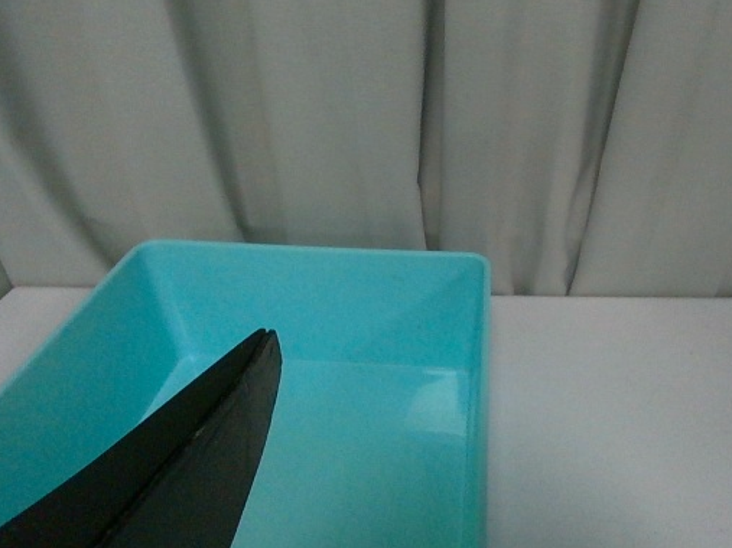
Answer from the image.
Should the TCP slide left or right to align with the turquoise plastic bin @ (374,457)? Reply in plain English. Left, I think.
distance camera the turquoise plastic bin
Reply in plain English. 37.1 cm.
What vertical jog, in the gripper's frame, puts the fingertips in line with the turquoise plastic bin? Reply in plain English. 25.3 cm down in the wrist view.
